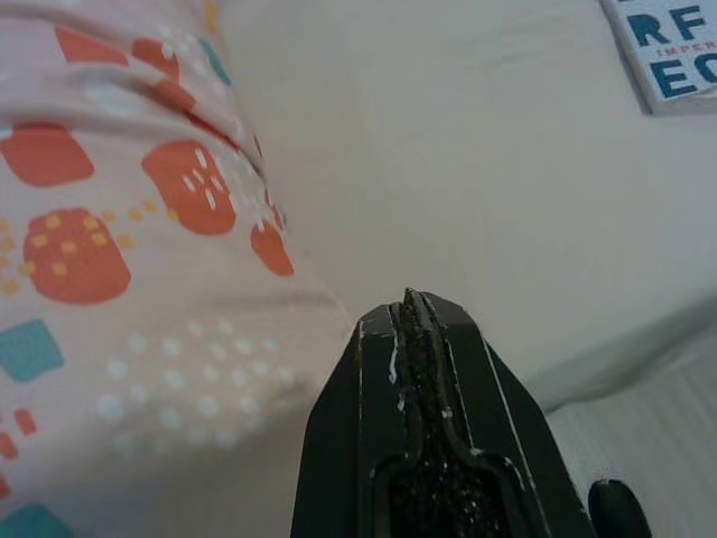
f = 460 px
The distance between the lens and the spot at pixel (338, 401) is 70 mm.
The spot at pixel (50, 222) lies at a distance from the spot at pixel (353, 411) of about 106 mm.
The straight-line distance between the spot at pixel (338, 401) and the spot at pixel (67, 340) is 85 mm.
